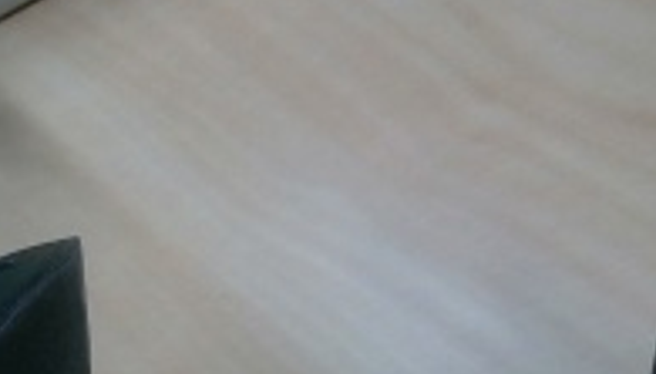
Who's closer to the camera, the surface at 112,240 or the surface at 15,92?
The surface at 112,240.

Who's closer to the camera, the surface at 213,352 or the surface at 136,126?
The surface at 213,352.

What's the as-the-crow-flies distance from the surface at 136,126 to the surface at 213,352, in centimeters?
Around 9.8 centimetres.

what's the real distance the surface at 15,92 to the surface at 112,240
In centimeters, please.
Around 9.1 centimetres.

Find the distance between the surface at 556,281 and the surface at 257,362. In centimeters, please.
Around 8.2 centimetres.

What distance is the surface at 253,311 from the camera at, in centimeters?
Around 19.9 centimetres.

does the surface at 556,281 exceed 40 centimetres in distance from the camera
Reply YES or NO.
NO.

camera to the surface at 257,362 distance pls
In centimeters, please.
Around 18.9 centimetres.

